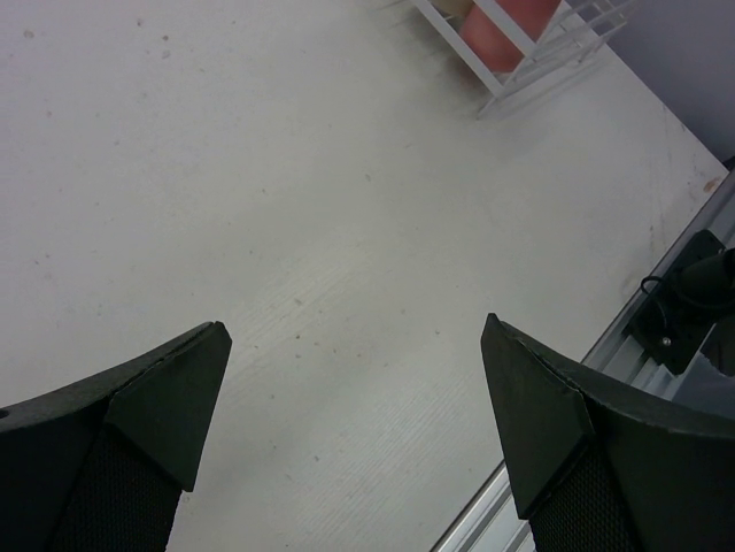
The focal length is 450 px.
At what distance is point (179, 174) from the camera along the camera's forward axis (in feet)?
1.238

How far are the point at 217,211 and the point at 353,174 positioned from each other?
131mm

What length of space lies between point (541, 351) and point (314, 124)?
379mm

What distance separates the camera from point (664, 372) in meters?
0.452

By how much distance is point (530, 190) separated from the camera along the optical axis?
0.491 meters

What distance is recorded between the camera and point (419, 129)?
0.473m

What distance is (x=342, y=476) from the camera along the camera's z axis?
1.092 feet

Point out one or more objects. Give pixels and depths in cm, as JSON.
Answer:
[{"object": "red cup", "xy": [492, 45], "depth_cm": 45.6}]

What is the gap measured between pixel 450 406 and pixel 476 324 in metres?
0.079

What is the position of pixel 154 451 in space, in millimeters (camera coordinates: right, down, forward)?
(-48, 38, 98)

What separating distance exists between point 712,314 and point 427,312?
30.2 centimetres

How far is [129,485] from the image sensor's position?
90 mm

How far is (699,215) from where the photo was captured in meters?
0.561

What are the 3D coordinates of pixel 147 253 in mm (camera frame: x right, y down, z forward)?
(-177, -20, 347)

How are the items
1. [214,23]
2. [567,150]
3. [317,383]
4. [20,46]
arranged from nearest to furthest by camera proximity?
[317,383]
[20,46]
[214,23]
[567,150]

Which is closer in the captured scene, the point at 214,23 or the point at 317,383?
the point at 317,383

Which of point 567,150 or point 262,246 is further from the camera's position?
point 567,150

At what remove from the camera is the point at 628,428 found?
0.229 feet
